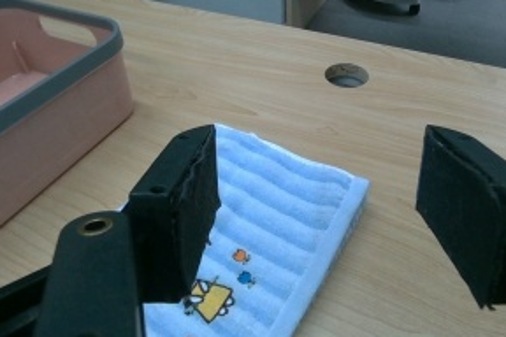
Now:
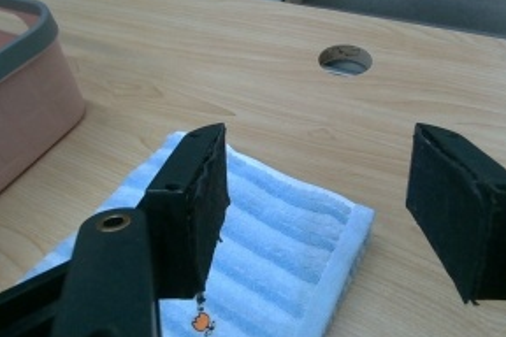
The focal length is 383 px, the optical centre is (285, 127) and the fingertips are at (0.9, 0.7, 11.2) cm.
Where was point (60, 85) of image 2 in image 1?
[119, 86]
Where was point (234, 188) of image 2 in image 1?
[261, 165]
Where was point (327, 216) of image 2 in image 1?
[334, 184]
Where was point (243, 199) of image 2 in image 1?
[267, 172]
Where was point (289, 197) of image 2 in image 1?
[303, 173]
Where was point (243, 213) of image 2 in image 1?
[268, 182]
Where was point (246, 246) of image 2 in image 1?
[271, 206]
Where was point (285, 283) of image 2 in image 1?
[301, 231]
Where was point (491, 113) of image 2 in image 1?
[462, 118]
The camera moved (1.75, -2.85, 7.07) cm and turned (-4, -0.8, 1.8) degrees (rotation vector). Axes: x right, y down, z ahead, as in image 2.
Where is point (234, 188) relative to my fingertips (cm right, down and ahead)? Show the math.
Same point in image 1: (261, 165)
Lens distortion: small
Corrected for the turn = (261, 165) rotated by (4, 0.8, -1.8) degrees = (267, 139)
Shift in y = 139 - 188 = -49 px
Pixels from centre = 139 - 127 = 12 px
Depth = (focal length * move down - pixels from centre * move ahead) / shift = (383 * (-2.85) - 12 * 7.07) / (-49) = (-1091.55 - 84.84) / (-49) = -1176.39 / (-49) = 24.0 cm
Right of the camera = (x - centre x) * depth / focal length = (234 - 285) * 24.0 / 383 = -3.2 cm
Down from the camera = (y - centre y) * depth / focal length = (188 - 127) * 24.0 / 383 = 3.8 cm
Offset = (right, down, depth) - fingertips = (-3.2, 3.8, 24.0) - (0.9, 0.7, 11.2) = (-4.1, 3.1, 12.8) cm
Would the fingertips close on that exact spot? no
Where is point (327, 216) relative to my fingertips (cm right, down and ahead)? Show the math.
Same point in image 1: (334, 184)
Lens distortion: small
Corrected for the turn = (334, 184) rotated by (4, 0.8, -1.8) degrees = (340, 155)
Shift in y = 155 - 216 = -61 px
Pixels from centre = 155 - 127 = 28 px
Depth = (focal length * move down - pixels from centre * move ahead) / shift = (383 * (-2.85) - 28 * 7.07) / (-61) = (-1091.55 - 197.96) / (-61) = -1289.51 / (-61) = 21.1 cm
Right of the camera = (x - centre x) * depth / focal length = (327 - 285) * 21.1 / 383 = 2.3 cm
Down from the camera = (y - centre y) * depth / focal length = (216 - 127) * 21.1 / 383 = 4.9 cm
Offset = (right, down, depth) - fingertips = (2.3, 4.9, 21.1) - (0.9, 0.7, 11.2) = (1.4, 4.2, 9.9) cm
Would the fingertips close on that exact spot? no
